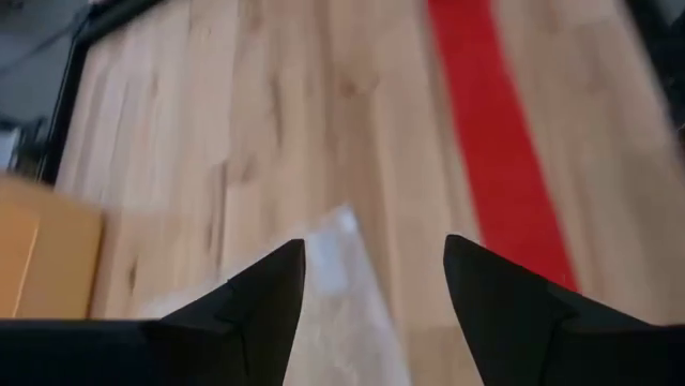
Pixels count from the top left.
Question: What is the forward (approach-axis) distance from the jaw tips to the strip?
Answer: 14.9 centimeters

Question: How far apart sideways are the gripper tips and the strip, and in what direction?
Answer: 10.1 centimeters right

